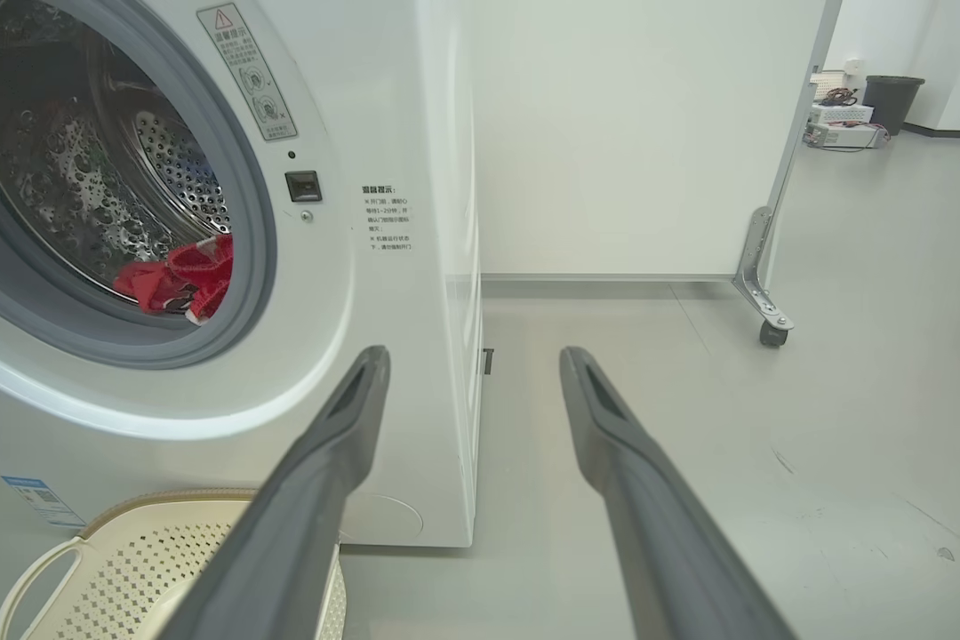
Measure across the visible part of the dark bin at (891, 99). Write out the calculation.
Physical size: about 23.8 cm
Endpoints: (865, 88), (910, 108)
Size in the image = sqrt((910 - 865)^2 + (108 - 88)^2) = 49 px
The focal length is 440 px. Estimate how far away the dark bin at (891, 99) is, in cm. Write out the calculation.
Depth = focal length * physical size / size in the image = 440 * 23.8 / 49 = 213.7 cm
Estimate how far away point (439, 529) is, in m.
0.474
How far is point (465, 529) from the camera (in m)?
0.473
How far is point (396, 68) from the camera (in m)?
0.229
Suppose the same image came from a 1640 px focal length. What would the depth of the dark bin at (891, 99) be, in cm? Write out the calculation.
Depth = focal length * physical size / size in the image = 1640 * 23.8 / 49 = 796.6 cm
